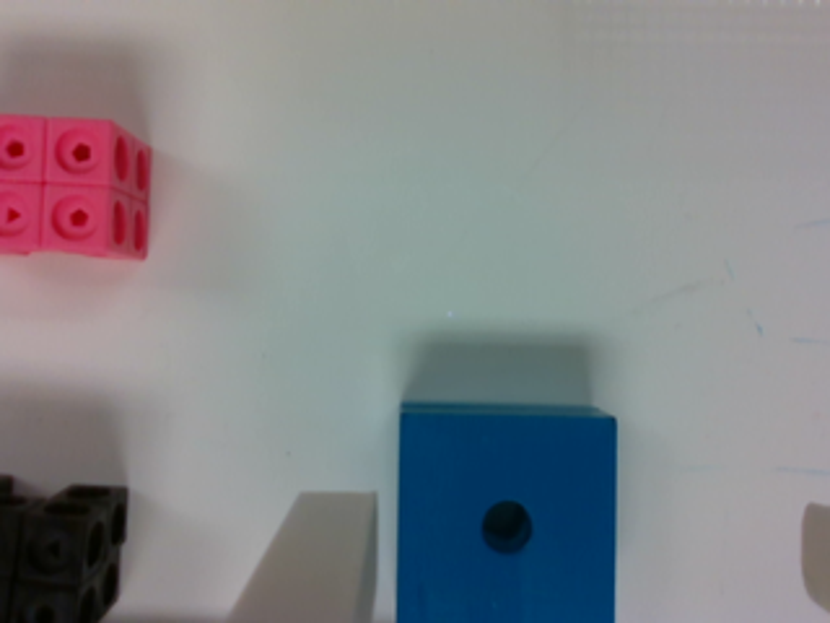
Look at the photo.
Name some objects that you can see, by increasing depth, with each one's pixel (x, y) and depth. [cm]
black cube block: [63, 543]; 22.9 cm
black cube block: [14, 510]; 23.0 cm
pink cube block: [102, 221]; 23.1 cm
pink cube block: [19, 203]; 23.3 cm
pink cube block: [22, 138]; 23.5 cm
pink cube block: [79, 151]; 23.7 cm
blue block: [507, 515]; 24.3 cm
black cube block: [115, 502]; 25.4 cm
black cube block: [6, 484]; 25.7 cm
pink cube block: [143, 157]; 26.0 cm

